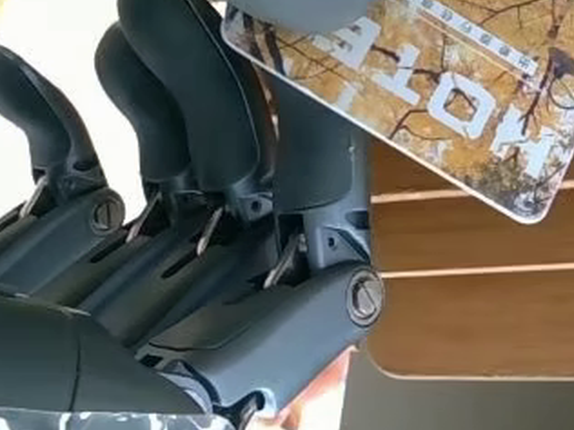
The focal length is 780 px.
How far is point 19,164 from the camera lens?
0.44 m

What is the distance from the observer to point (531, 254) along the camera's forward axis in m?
0.18

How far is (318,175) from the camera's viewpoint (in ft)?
0.46

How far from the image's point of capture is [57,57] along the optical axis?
0.34 meters

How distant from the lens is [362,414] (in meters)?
0.30

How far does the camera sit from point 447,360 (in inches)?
8.11

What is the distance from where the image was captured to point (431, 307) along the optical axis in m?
0.21

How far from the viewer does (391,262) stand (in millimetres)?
193

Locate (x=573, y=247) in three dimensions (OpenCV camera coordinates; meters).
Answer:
(0.067, 0.007, 0.181)

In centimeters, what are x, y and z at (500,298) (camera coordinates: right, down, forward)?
(5.7, 2.2, 20.8)

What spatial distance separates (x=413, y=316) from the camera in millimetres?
213
